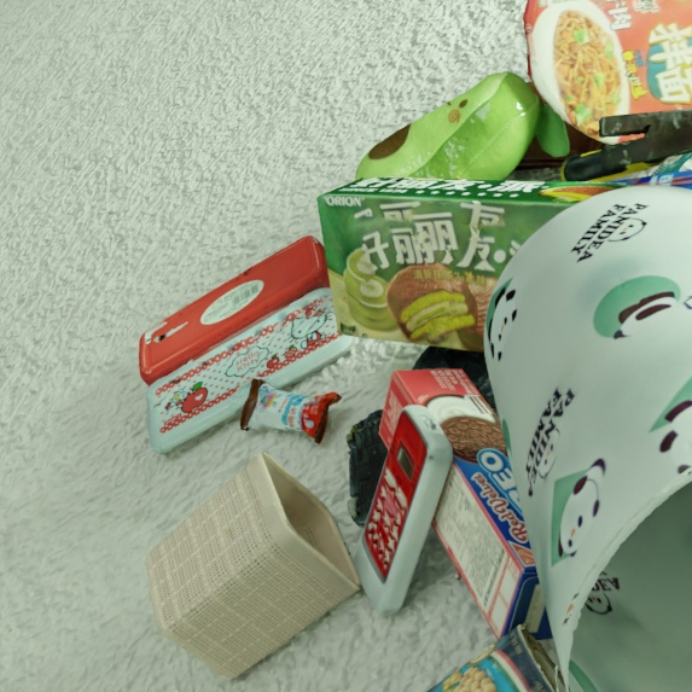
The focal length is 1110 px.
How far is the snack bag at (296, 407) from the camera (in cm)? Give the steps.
Opposite edges: (244, 403), (328, 418)
Actual span ≈ 6.9 cm
Apparent span = √((328 - 244)² + (418 - 403)²) = 85 px
Depth = focal length × actual span / apparent span = 1110 × 6.9 / 85 = 90.1 cm
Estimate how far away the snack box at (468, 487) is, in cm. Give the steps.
Opposite edges: (399, 370), (399, 607)
Actual span ≈ 15.0 cm
Apparent span = 607 - 370 = 237 px
Depth = focal length × actual span / apparent span = 1110 × 15.0 / 237 = 70.3 cm
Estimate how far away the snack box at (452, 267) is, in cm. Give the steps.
Opposite edges: (351, 182), (619, 186)
Actual span ≈ 19.4 cm
Apparent span = √((619 - 351)² + (186 - 182)²) = 268 px
Depth = focal length × actual span / apparent span = 1110 × 19.4 / 268 = 80.4 cm
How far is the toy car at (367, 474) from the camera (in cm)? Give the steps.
Opposite edges: (360, 420), (364, 525)
Actual span ≈ 7.5 cm
Apparent span = √((364 - 360)² + (525 - 420)²) = 105 px
Depth = focal length × actual span / apparent span = 1110 × 7.5 / 105 = 79.3 cm
